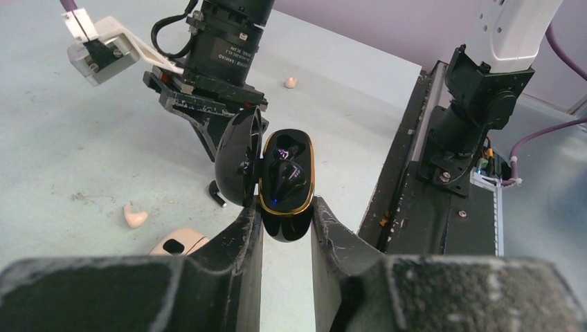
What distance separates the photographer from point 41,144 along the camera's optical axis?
334 millimetres

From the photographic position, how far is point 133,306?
0.031 metres

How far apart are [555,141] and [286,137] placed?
0.609 meters

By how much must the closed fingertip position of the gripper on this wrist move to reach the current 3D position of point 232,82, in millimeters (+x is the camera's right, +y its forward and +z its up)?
(-55, 118, 93)

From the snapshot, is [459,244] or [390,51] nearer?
[459,244]

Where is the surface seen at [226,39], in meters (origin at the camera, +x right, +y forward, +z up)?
(-0.059, 0.250, 0.107)

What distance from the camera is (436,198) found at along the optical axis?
38.0 centimetres

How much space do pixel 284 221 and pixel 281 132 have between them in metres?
0.045

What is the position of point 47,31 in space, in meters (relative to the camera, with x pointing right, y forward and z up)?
(-0.410, 0.487, 0.223)

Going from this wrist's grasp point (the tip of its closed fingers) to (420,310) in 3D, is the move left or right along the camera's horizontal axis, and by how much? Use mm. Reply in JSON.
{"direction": "right", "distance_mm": 16}

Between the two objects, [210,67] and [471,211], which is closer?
[210,67]

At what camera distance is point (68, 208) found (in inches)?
11.35

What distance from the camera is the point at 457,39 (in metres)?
0.634

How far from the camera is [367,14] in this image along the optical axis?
26.47 inches

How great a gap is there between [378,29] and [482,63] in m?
0.403

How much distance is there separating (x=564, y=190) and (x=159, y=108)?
60.0 centimetres

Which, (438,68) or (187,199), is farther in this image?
(438,68)

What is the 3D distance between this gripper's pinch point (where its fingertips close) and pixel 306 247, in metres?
0.170

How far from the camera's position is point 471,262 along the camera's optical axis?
0.113ft

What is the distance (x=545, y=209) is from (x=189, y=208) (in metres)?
0.464

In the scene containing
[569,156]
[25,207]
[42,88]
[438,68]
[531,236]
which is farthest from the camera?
[438,68]

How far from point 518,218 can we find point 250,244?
1.399ft

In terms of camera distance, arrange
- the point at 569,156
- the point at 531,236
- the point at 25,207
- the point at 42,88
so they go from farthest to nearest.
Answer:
1. the point at 569,156
2. the point at 42,88
3. the point at 531,236
4. the point at 25,207

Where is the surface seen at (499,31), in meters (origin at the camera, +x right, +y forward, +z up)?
(0.216, 0.312, 0.143)

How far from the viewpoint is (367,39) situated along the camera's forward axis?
70.7 centimetres

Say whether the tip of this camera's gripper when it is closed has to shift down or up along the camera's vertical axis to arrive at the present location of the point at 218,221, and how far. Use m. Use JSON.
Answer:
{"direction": "down", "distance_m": 0.039}

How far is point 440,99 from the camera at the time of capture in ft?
1.828
